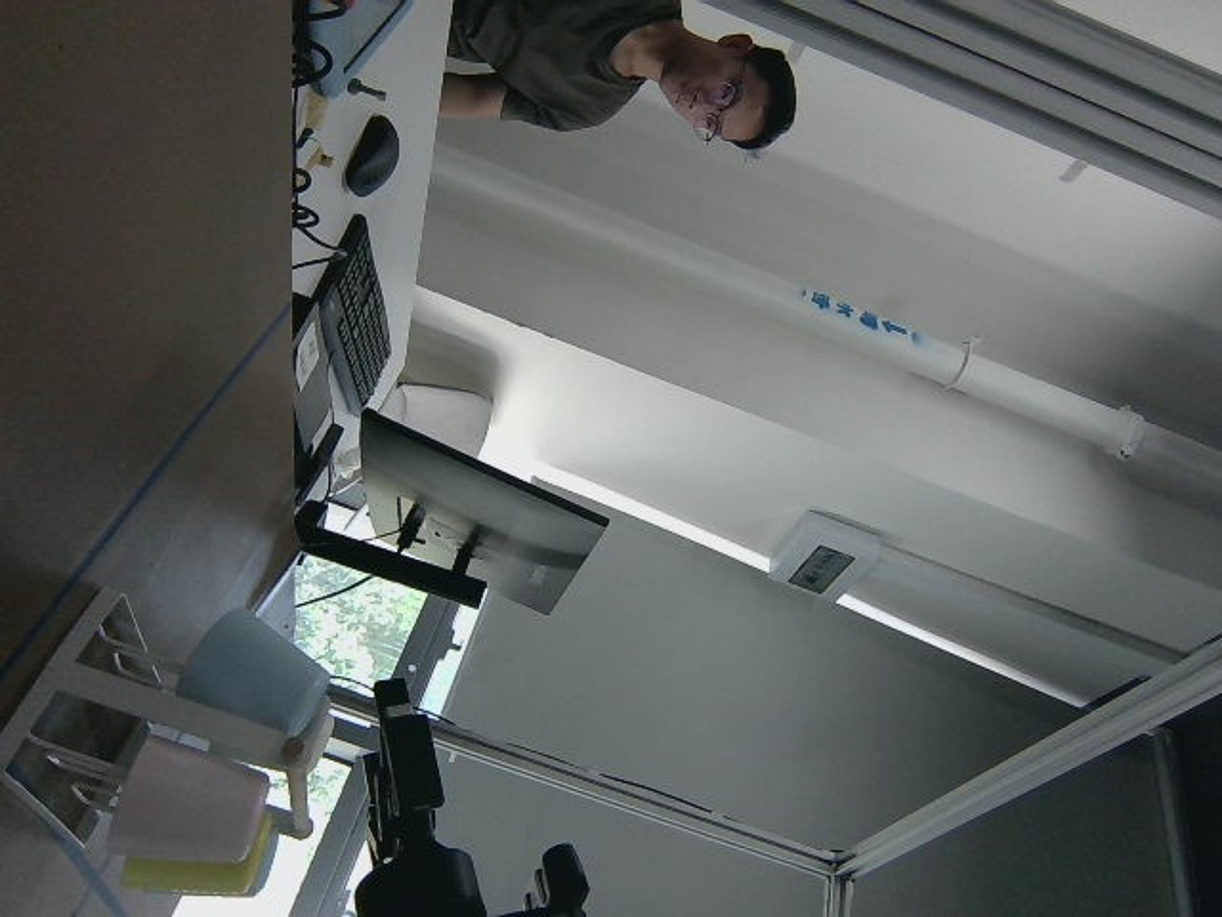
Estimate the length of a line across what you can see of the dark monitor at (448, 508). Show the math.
True span ~ 31.1 cm
Opposite edges: (363, 470), (576, 567)
Span in the image = sqrt((576 - 363)**2 + (567 - 470)**2) = 234 px
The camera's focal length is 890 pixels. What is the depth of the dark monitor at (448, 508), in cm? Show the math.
Distance = focal length * true span / span in the image = 890 * 31.1 / 234 = 118.3 cm
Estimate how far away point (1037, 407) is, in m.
2.569
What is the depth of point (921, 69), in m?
0.485
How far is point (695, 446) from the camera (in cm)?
259.0
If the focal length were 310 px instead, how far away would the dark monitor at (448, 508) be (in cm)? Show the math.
Distance = focal length * true span / span in the image = 310 * 31.1 / 234 = 41.2 cm
